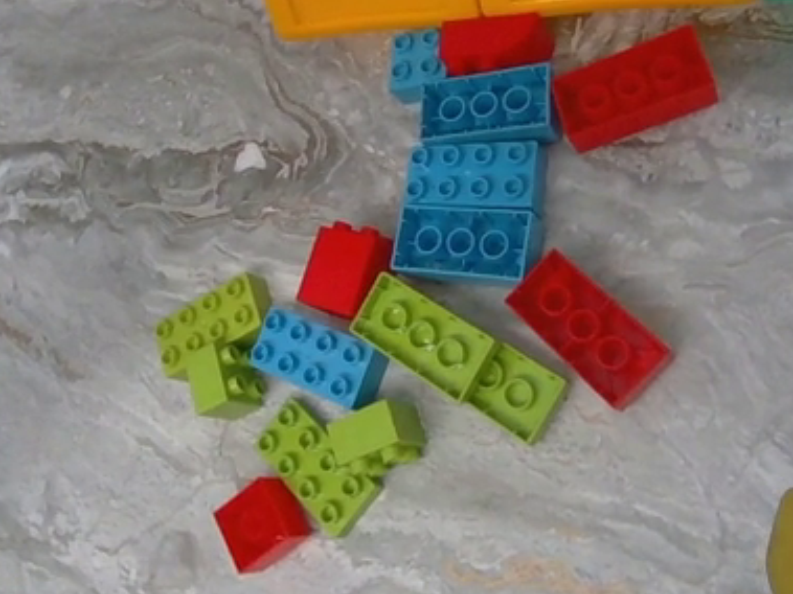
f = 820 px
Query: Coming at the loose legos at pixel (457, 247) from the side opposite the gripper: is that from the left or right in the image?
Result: right
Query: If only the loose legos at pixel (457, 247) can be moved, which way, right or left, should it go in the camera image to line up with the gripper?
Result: left
